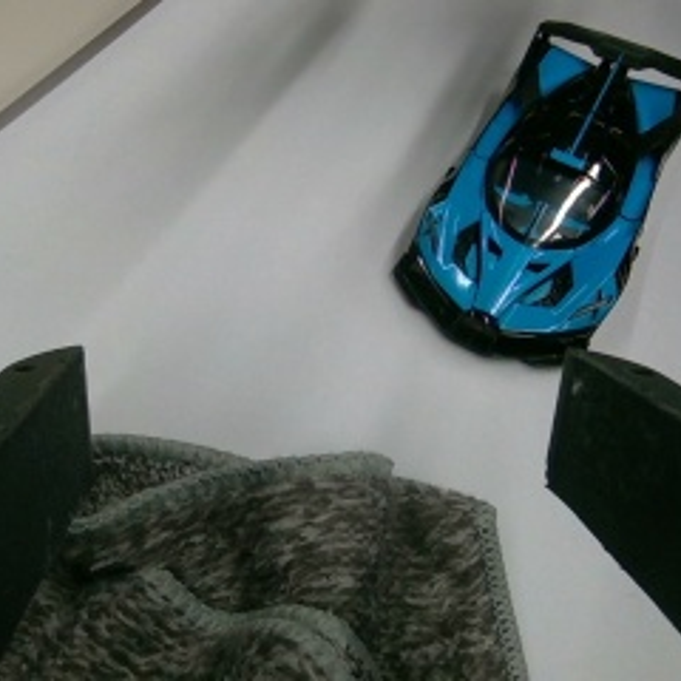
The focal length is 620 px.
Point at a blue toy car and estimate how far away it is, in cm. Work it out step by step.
Position in the image: (512, 270)
Endpoints: (469, 151), (637, 235)
Apparent span = √((637 − 469)² + (235 − 151)²) = 188 px
Actual span ≈ 6.3 cm
Distance = focal length × actual span / apparent span = 620 × 6.3 / 188 = 20.8 cm
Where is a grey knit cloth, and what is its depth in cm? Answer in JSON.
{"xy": [282, 568], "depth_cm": 13.1}
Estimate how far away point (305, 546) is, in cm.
13.0
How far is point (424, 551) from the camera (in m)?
0.16
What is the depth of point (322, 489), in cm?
13.4
